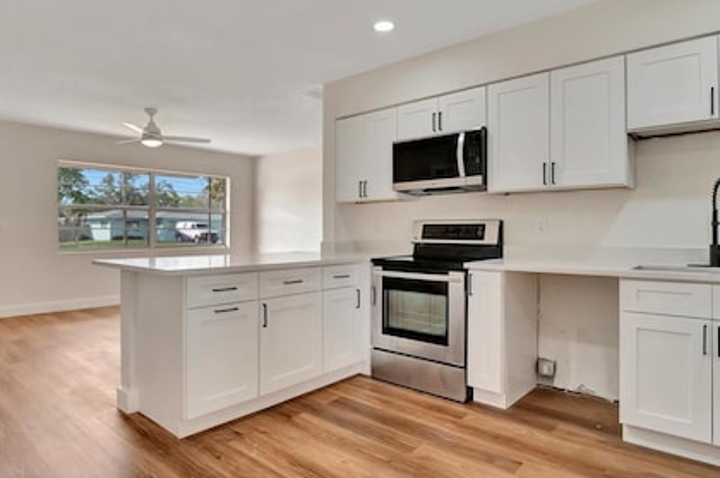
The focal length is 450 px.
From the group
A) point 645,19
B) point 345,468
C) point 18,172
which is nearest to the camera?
point 345,468

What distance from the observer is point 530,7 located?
9.18ft

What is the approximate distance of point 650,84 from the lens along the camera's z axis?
2568mm

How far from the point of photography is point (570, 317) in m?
3.11

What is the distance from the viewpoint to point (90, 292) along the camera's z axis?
248 inches

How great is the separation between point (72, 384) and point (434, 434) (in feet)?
8.57

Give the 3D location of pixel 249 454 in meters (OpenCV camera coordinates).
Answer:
(-0.57, 1.10, 2.31)

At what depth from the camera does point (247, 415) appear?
2.78m

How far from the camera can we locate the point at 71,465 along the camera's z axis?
2177 millimetres

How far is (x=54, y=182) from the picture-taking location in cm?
594

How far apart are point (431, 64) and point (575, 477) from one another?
2864mm

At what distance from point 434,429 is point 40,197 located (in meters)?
5.89

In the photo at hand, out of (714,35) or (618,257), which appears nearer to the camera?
(714,35)

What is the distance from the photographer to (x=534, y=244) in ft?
10.7

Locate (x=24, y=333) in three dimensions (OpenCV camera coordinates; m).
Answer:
(-3.60, 1.00, 4.75)

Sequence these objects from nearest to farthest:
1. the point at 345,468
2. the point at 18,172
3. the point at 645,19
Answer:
the point at 345,468, the point at 645,19, the point at 18,172

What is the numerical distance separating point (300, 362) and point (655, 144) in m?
2.63

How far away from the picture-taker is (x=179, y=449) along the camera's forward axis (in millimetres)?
2349

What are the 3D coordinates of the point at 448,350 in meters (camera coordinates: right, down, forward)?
(0.59, 0.74, 3.05)

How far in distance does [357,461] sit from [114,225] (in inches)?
232

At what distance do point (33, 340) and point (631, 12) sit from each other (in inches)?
225
